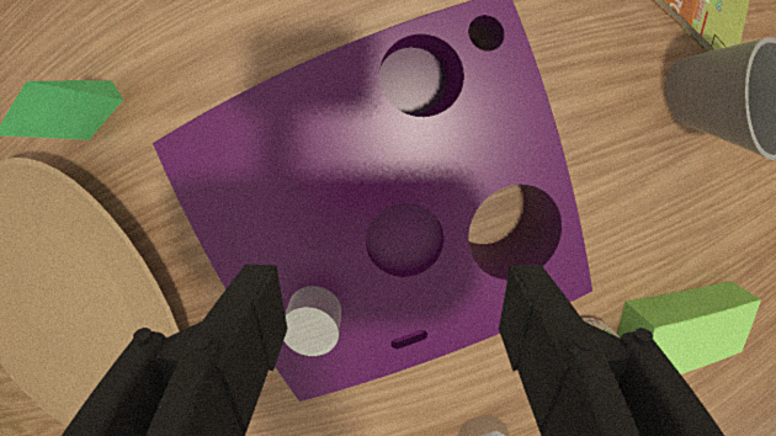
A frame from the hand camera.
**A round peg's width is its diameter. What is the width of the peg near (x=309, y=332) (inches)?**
1.1 inches

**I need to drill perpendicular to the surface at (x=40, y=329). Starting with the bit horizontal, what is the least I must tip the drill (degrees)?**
90°

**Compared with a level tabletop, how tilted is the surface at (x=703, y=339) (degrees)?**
0°

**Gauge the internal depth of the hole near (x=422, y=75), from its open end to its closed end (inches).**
1.7 inches

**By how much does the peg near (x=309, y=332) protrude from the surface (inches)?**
0.8 inches

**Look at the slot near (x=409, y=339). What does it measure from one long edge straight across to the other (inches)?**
0.3 inches

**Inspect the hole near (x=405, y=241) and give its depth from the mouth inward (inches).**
0.3 inches

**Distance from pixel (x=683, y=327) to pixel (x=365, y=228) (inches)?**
9.8 inches

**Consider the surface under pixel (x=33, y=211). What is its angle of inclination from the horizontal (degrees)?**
20°

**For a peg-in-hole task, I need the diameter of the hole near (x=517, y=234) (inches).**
2.0 inches

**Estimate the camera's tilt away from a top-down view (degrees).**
17°

